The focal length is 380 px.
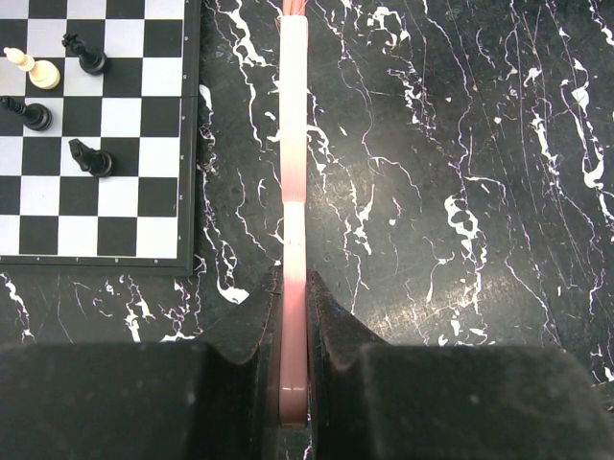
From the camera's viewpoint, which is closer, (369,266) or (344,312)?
(344,312)

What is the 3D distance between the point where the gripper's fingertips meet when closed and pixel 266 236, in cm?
20.0

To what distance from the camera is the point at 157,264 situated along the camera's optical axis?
1.074 ft

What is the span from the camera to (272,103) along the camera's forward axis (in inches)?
13.81

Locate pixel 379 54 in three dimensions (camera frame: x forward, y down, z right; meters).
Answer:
(0.350, -0.168, 0.074)

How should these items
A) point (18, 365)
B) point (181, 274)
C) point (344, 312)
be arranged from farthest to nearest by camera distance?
point (181, 274) > point (344, 312) > point (18, 365)

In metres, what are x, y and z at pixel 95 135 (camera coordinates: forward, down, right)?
(0.332, -0.087, -0.182)

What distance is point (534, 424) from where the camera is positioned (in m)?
0.030

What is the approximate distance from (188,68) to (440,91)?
9.10 inches

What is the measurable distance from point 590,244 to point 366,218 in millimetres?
205

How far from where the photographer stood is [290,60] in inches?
5.18

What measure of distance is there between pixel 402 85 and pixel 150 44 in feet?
0.764

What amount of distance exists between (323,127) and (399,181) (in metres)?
0.086

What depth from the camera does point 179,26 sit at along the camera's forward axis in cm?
33.5

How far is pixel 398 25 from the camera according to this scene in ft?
1.150

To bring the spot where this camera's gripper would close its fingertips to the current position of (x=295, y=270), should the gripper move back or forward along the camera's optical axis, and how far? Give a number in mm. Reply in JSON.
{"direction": "back", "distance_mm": 20}

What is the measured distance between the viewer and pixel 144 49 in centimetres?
33.4

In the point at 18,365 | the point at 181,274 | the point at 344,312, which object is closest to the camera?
the point at 18,365

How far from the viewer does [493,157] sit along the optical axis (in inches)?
13.53

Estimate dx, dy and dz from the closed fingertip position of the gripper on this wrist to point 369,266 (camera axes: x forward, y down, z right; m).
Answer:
(0.194, 0.013, 0.066)

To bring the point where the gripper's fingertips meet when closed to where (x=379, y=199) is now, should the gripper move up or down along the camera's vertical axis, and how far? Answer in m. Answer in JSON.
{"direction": "up", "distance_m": 0.049}

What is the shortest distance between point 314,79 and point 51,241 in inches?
11.01

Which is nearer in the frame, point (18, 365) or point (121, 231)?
point (18, 365)

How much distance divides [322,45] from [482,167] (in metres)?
0.187

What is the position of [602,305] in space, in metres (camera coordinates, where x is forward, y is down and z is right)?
(0.336, 0.065, 0.275)

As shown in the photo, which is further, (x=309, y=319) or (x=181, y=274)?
(x=181, y=274)

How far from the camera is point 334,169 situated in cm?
34.7
